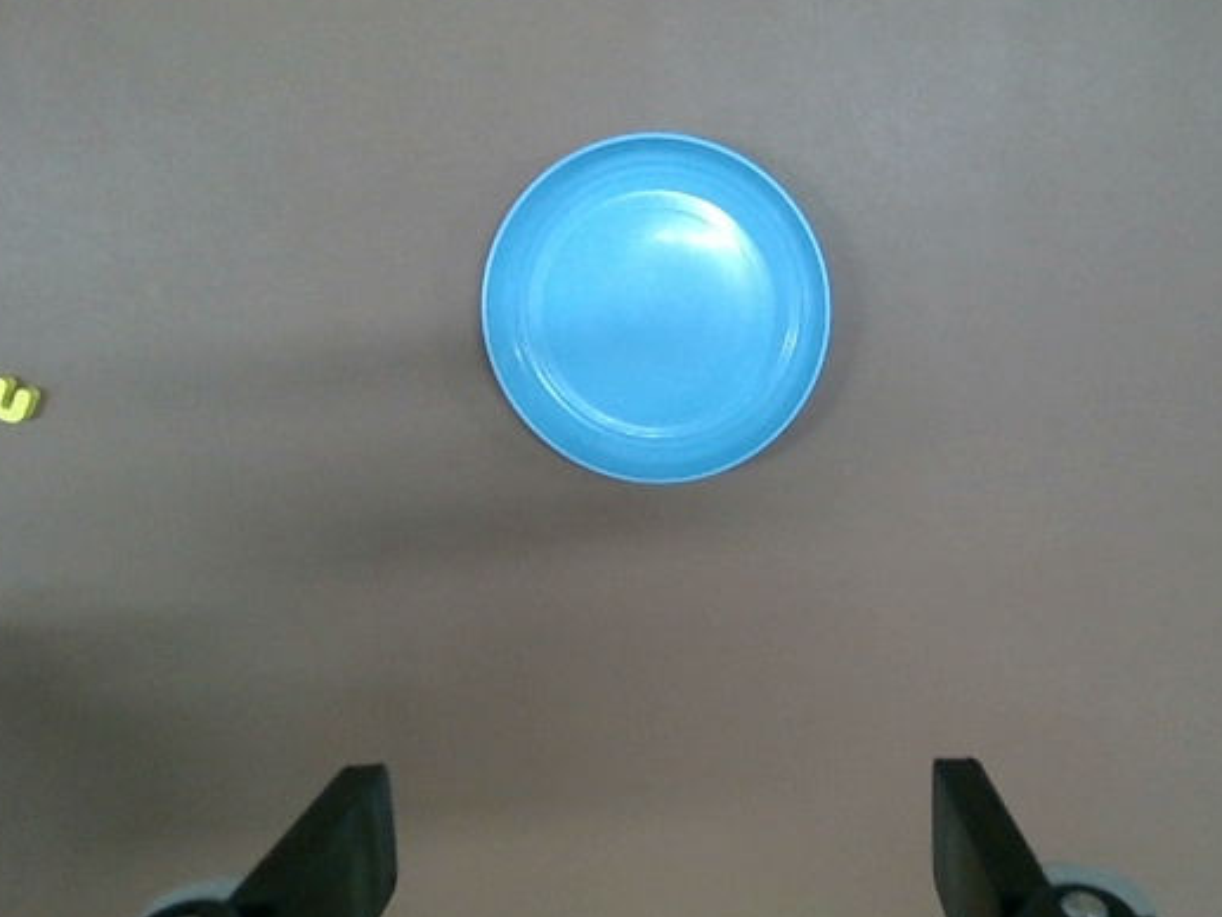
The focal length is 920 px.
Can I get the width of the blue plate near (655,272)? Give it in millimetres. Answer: About 195 mm.
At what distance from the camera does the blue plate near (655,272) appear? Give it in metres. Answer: About 0.530 m.
